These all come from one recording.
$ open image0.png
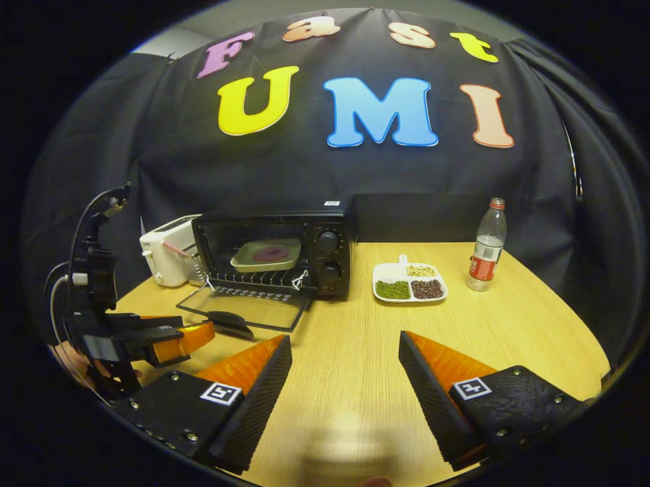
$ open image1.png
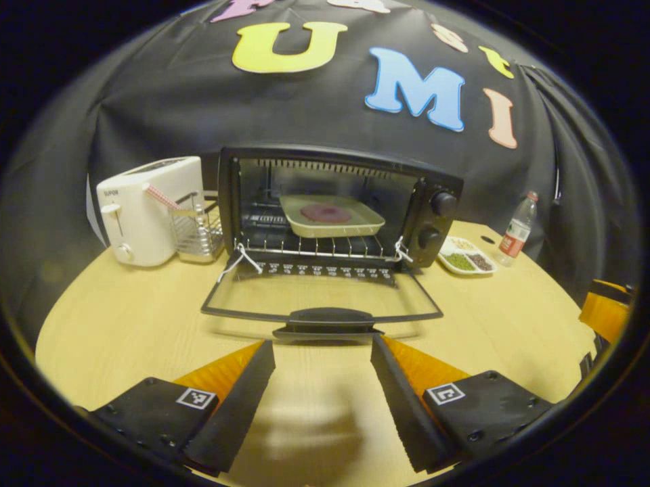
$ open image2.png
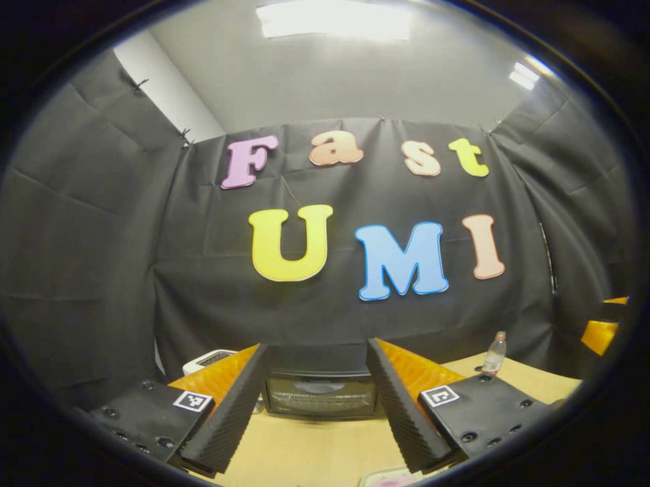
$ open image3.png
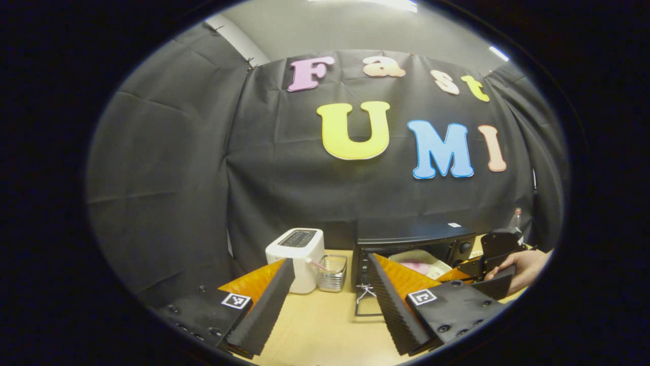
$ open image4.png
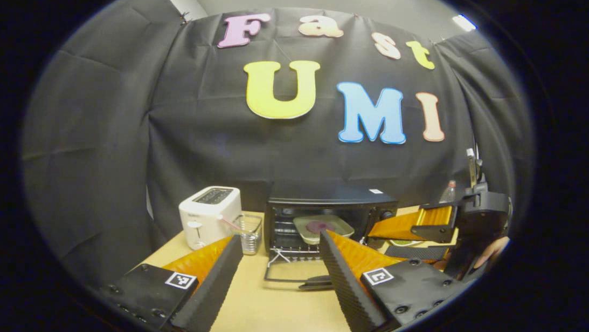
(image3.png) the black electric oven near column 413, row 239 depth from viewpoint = 34.3 cm.
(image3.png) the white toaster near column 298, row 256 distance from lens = 36.5 cm.
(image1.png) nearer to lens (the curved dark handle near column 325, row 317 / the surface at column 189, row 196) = The curved dark handle near column 325, row 317.
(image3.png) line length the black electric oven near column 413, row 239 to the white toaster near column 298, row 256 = 29.4 cm.
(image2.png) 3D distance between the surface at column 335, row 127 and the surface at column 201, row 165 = 82.9 cm.
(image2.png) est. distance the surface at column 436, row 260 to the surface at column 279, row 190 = 77.3 cm.
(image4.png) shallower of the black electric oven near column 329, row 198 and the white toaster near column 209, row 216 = The white toaster.
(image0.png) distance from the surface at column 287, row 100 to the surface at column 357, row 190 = 40.3 cm.
